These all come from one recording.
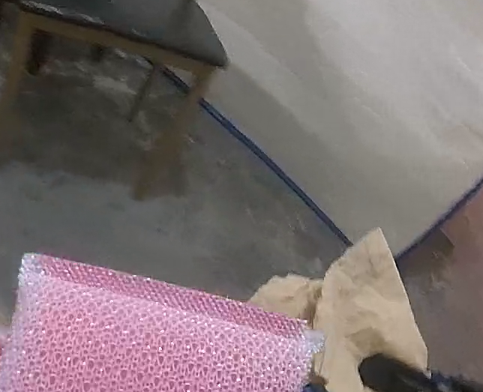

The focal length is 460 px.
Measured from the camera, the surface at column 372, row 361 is twenty-two centimetres away.
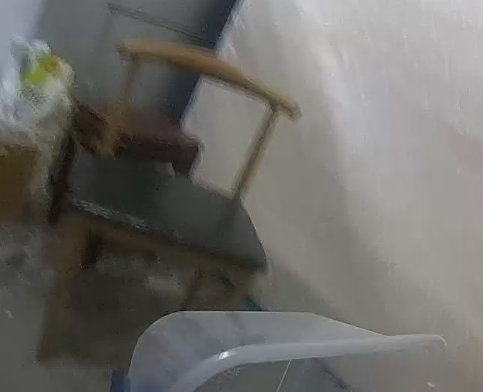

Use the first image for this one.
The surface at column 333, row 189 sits one hundred forty-two centimetres from the camera.
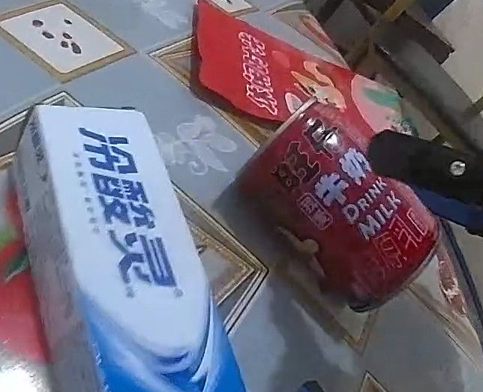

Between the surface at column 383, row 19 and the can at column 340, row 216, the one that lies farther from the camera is the surface at column 383, row 19.
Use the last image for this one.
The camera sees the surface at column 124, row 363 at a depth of twelve centimetres.
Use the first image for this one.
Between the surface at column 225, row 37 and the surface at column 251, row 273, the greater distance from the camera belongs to the surface at column 225, row 37.
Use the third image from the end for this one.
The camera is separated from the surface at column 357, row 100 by one hundred thirty centimetres.
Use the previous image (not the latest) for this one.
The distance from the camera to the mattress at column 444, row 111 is one hundred twenty-six centimetres.
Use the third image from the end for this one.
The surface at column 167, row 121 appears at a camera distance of one hundred thirty-eight centimetres.
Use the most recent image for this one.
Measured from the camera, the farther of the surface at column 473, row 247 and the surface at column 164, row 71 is the surface at column 473, row 247.
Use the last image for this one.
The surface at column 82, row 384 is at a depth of twelve centimetres.
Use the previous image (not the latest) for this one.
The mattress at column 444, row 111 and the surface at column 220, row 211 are seventy-five centimetres apart.
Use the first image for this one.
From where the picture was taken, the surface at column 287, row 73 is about one hundred thirty-eight centimetres away.
